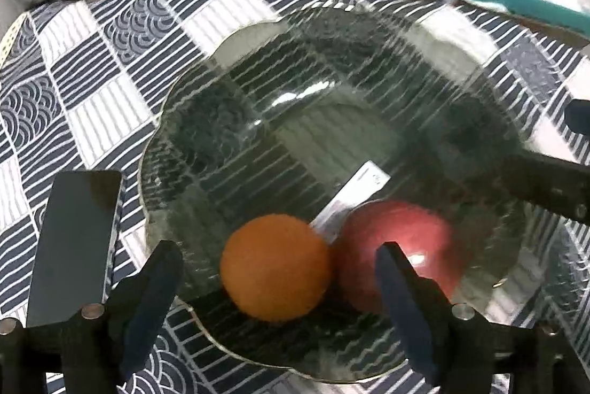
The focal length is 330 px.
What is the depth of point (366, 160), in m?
0.235
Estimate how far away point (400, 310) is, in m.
0.085
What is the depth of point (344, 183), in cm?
22.9
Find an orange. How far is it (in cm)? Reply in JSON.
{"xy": [275, 267], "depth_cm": 15.8}
